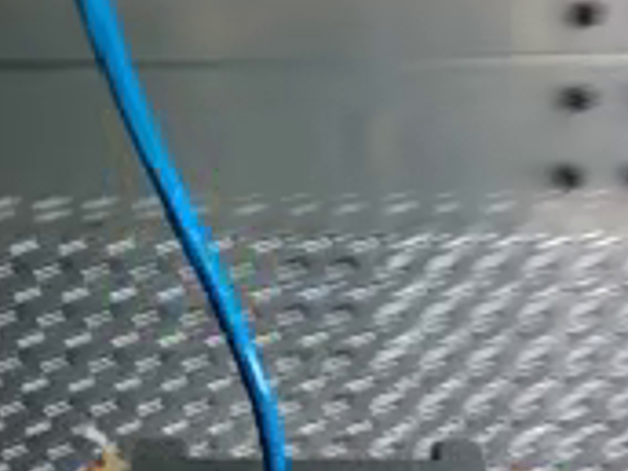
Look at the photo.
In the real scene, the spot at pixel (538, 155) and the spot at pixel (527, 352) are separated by 3.2 in, point to point.
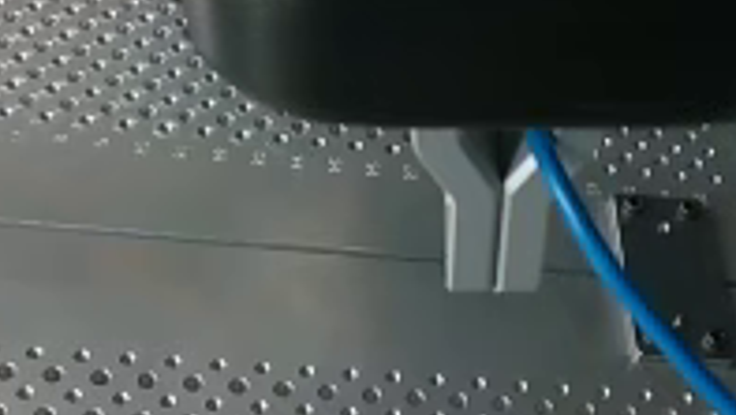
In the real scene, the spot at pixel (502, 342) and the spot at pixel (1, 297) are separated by 9.1 in, point to point.
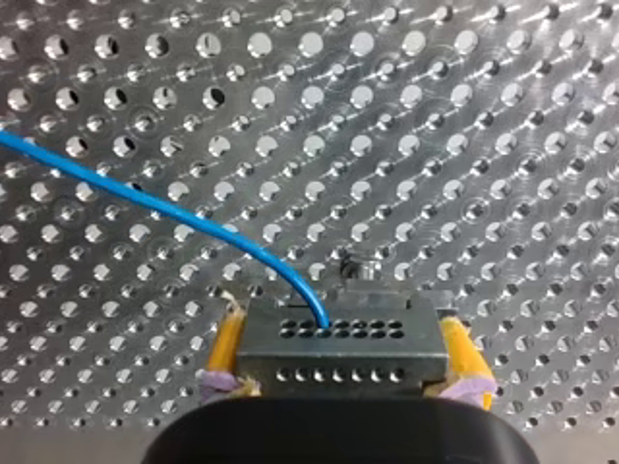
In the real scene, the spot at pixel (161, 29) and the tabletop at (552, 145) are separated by 6.5 in, point to point.
